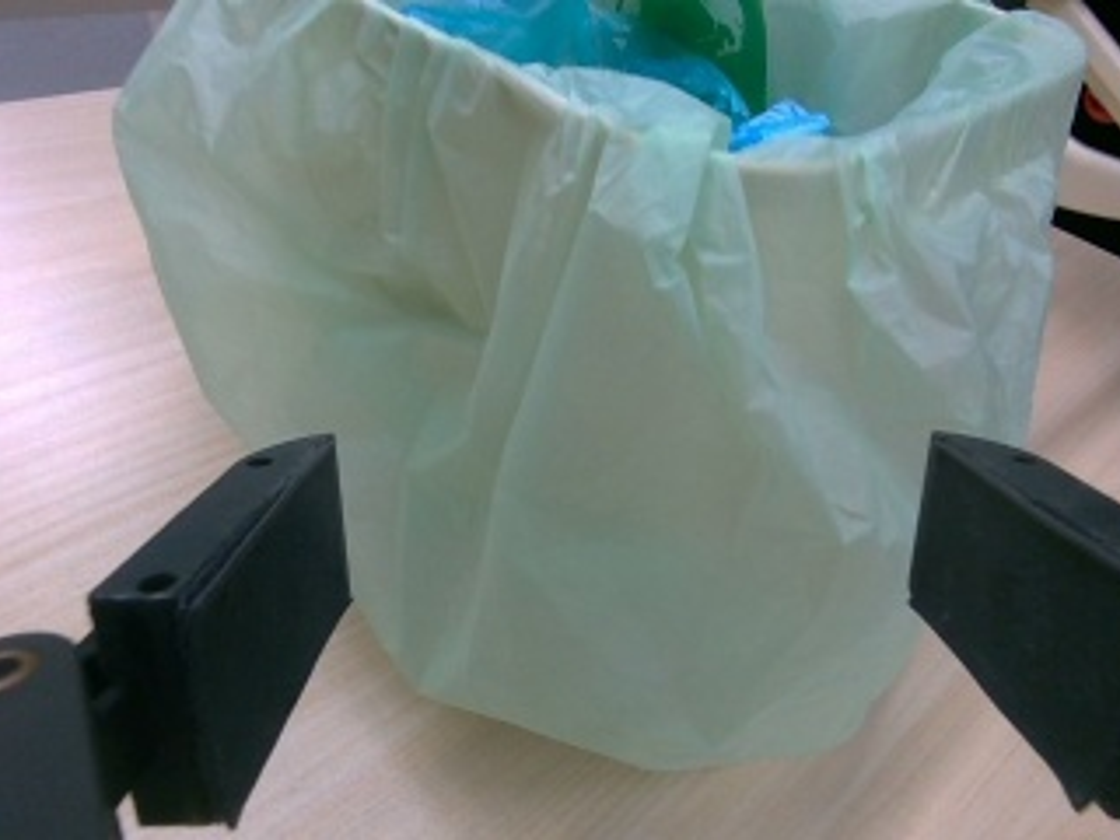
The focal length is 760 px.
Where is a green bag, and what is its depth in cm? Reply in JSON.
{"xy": [628, 337], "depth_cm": 10.7}
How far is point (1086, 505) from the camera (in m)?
0.08
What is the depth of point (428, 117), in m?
0.13
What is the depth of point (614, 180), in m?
0.10
